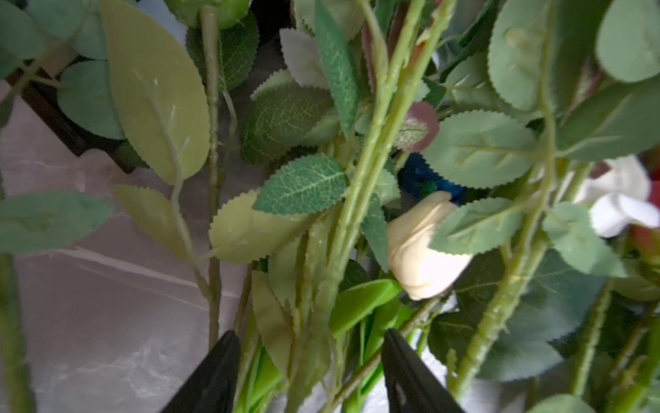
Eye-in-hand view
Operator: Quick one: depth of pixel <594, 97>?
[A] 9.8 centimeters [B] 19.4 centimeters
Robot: [A] 9.8 centimeters
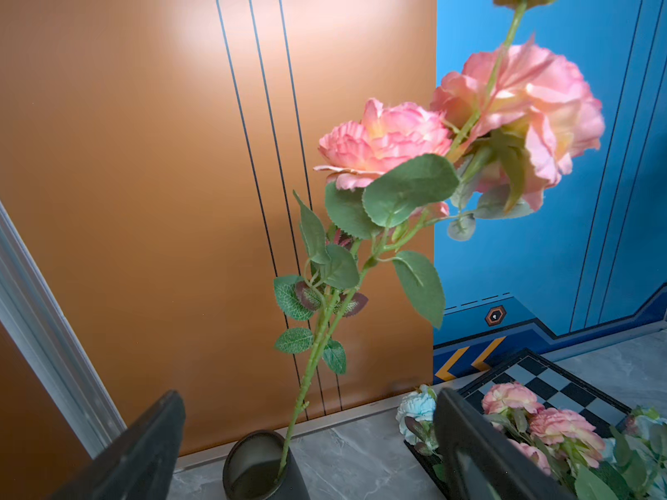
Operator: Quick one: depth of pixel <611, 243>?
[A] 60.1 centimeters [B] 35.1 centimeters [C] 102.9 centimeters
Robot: [A] 60.1 centimeters
